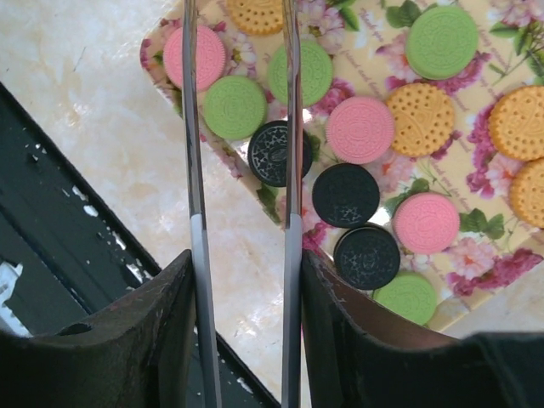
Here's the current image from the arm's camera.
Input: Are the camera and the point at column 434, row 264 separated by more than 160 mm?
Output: Yes
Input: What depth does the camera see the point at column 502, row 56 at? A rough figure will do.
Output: Roughly 249 mm
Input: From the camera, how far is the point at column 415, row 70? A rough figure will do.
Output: Roughly 248 mm
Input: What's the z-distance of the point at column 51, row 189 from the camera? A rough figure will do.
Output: Roughly 282 mm
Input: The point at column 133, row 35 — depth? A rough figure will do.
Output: Roughly 262 mm
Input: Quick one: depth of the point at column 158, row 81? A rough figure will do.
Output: Roughly 254 mm
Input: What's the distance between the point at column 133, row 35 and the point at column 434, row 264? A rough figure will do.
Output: Roughly 277 mm
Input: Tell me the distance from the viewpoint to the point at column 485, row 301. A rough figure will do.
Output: Roughly 262 mm
